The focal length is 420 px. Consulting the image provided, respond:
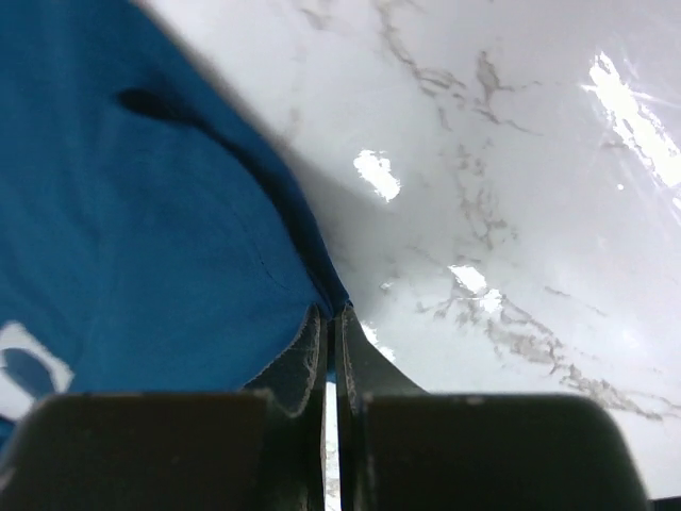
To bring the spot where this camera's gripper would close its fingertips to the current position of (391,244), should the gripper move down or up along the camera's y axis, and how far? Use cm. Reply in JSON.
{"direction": "up", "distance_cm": 2.5}

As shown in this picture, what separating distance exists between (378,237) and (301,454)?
10.9cm

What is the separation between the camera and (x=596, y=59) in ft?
0.344

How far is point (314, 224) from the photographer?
0.158m

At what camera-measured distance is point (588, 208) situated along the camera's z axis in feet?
0.402

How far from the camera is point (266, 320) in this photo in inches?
7.10

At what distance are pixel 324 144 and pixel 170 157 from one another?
64mm

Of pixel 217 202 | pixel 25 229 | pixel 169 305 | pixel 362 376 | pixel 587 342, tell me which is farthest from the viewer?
pixel 25 229

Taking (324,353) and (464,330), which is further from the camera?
(464,330)

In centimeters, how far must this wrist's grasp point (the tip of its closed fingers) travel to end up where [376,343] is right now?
4.0

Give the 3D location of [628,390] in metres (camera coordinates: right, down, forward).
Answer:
(0.103, 0.048, 0.147)

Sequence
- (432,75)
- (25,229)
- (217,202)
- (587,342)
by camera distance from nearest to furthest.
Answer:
(432,75) → (587,342) → (217,202) → (25,229)

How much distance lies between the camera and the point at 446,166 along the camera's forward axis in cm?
13.2

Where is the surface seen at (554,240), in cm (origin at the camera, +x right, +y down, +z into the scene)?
(6.8, -0.5, 13.1)

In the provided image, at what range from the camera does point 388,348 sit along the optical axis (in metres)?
0.179

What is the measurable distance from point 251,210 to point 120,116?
0.064 m

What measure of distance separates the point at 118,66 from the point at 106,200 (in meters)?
0.059

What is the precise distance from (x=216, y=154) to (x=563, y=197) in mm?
120

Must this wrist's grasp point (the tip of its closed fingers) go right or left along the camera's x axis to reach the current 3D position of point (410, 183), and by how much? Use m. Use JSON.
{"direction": "right", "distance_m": 0.026}

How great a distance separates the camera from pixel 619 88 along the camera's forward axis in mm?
106

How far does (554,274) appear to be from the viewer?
13.6cm

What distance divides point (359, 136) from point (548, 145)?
0.057 m

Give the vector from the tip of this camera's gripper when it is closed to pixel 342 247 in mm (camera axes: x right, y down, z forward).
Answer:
(3, -24, 13)

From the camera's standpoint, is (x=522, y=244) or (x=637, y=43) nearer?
(x=637, y=43)

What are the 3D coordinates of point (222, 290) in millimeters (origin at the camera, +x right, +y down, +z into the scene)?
(-51, 15, 185)

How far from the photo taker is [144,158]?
6.64 inches

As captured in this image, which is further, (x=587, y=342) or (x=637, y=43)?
(x=587, y=342)
